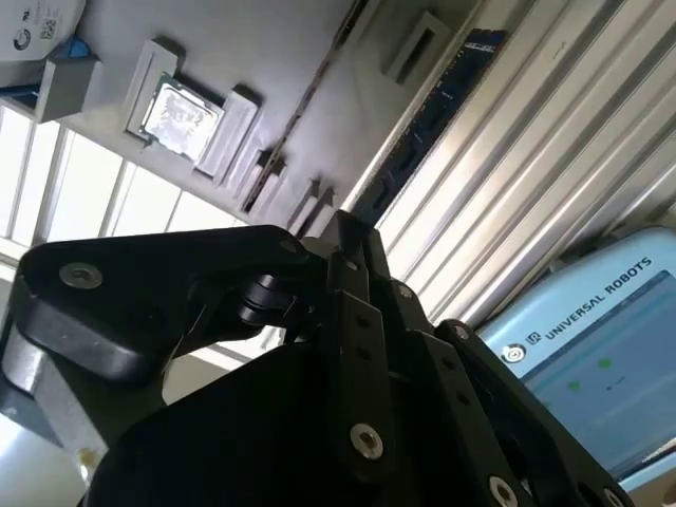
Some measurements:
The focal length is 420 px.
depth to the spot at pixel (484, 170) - 264 millimetres
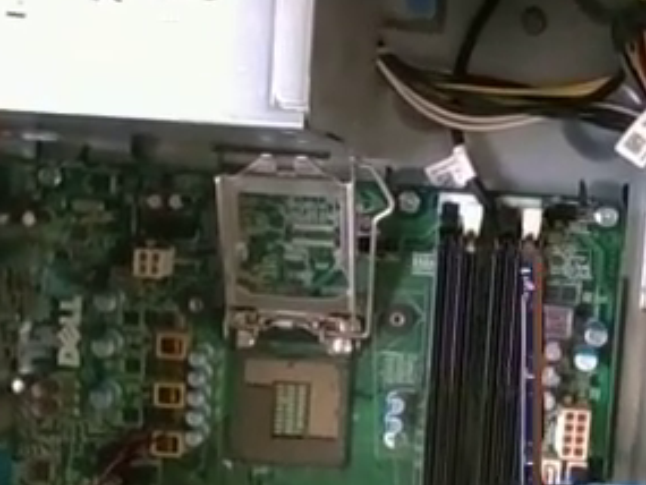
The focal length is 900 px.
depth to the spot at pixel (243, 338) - 335 millimetres
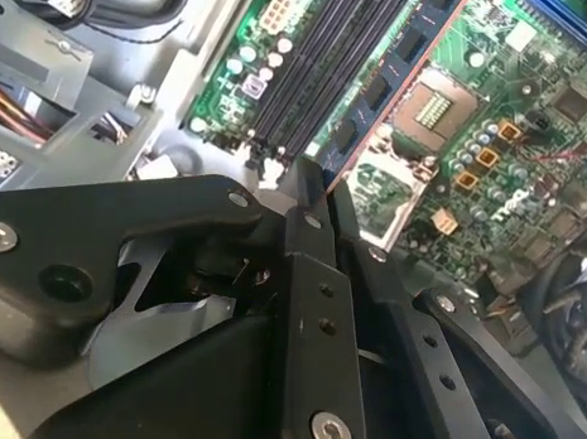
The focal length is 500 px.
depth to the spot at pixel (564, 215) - 317 millimetres
